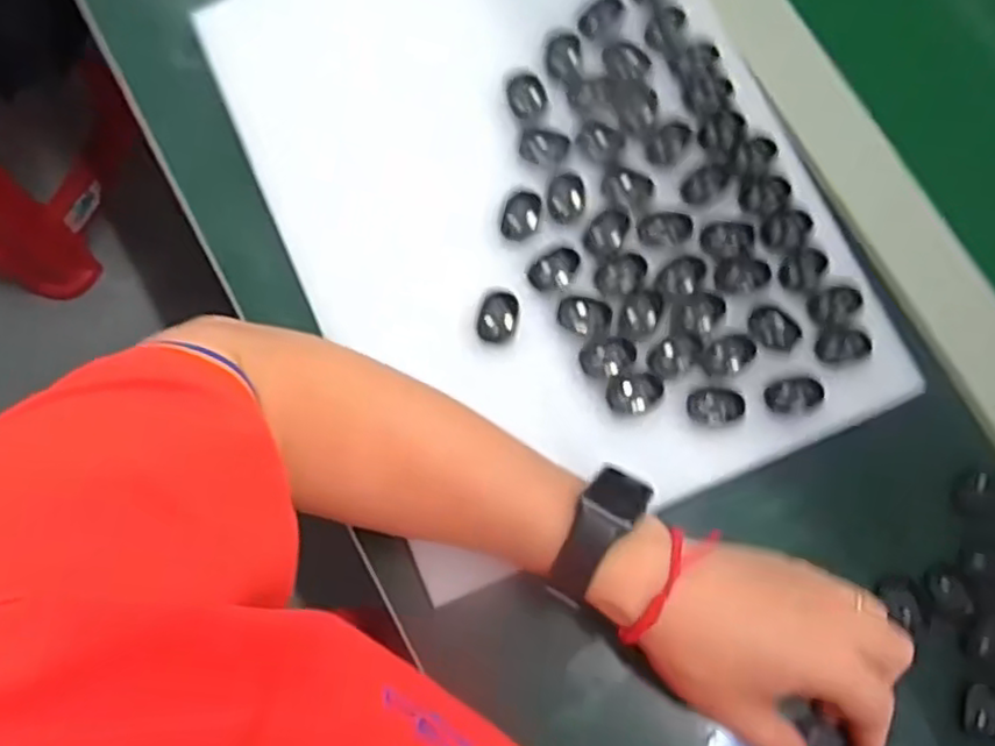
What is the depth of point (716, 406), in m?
0.384
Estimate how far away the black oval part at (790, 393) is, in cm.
38.6
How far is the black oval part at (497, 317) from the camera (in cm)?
39.9
